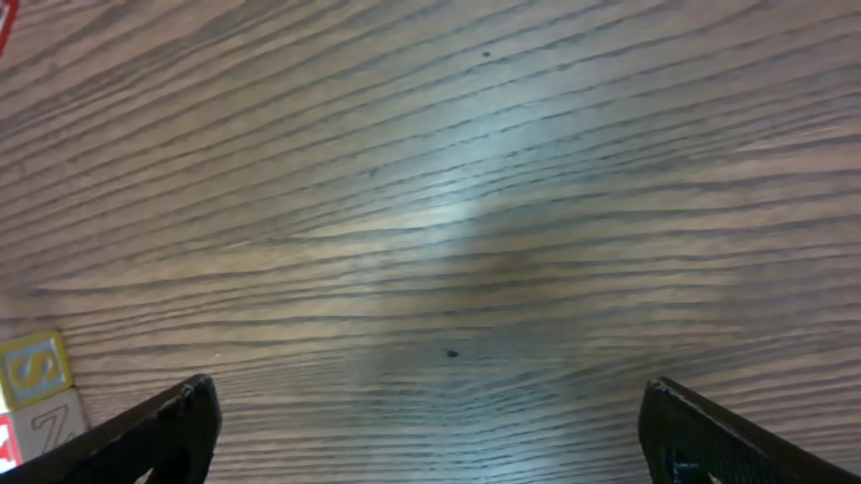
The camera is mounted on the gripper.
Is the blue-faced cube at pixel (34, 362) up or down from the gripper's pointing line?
down

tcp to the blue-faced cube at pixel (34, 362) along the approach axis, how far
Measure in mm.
84

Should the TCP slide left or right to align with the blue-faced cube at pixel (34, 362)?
left

